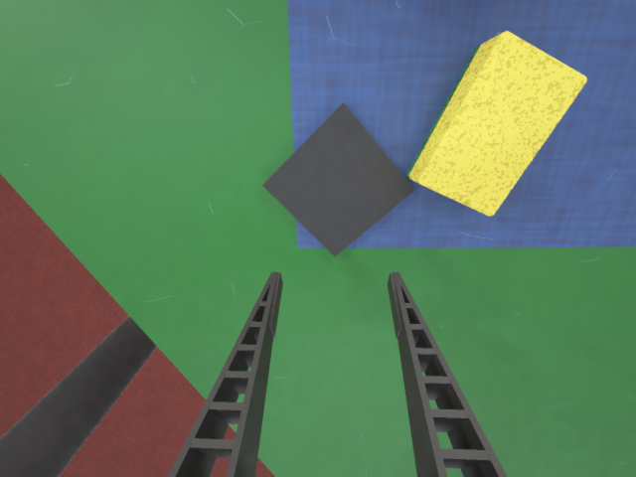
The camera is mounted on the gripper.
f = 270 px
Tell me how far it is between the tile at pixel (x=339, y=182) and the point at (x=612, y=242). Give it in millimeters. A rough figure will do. around 225 mm
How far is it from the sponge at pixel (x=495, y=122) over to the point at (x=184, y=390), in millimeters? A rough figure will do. around 1683 mm
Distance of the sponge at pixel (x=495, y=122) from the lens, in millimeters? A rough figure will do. around 159 mm
